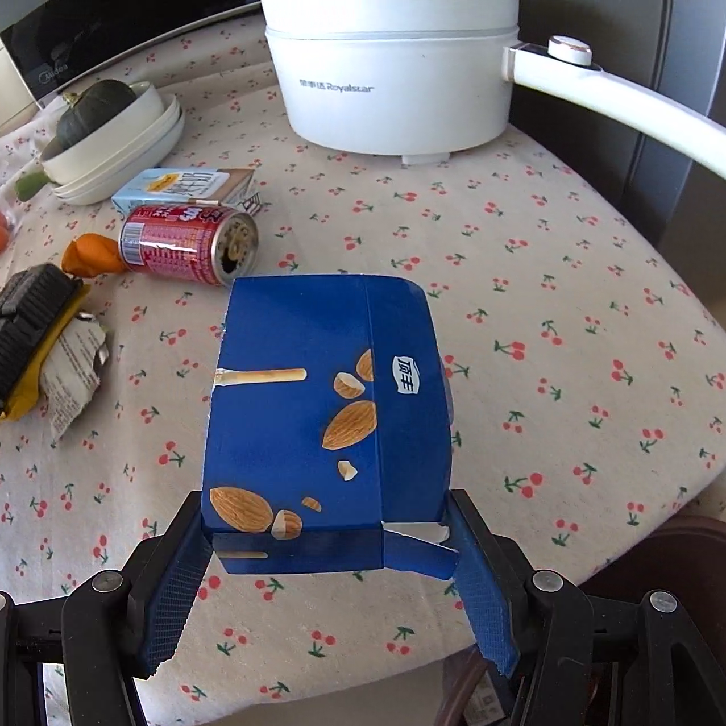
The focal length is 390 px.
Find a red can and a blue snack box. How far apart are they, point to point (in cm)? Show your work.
Red can: at (189, 244), depth ≈ 20.9 cm
Blue snack box: at (322, 420), depth ≈ 10.0 cm
Gap across the image ≈ 11.8 cm
Depth gap = 20.9 - 10.0 = 10.9 cm
Straight-line distance = sqrt(gap across the image^2 + depth gap^2) = sqrt(11.8^2 + 10.9^2) = 16.1 cm
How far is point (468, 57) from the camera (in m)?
0.204
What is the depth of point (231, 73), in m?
0.394
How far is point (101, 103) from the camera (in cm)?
29.9
